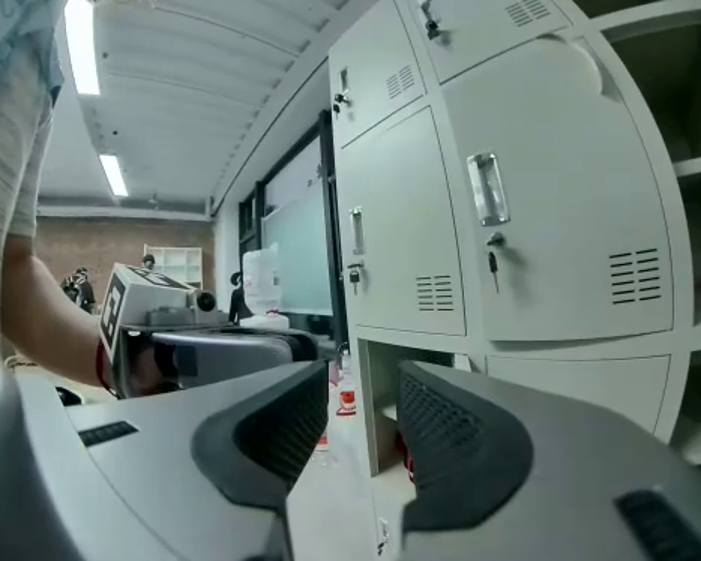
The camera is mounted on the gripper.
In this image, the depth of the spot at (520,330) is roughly 0.26 metres.
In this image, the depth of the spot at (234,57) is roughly 1.19 metres.
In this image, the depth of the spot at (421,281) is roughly 0.39 metres.
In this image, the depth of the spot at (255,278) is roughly 1.58 metres.
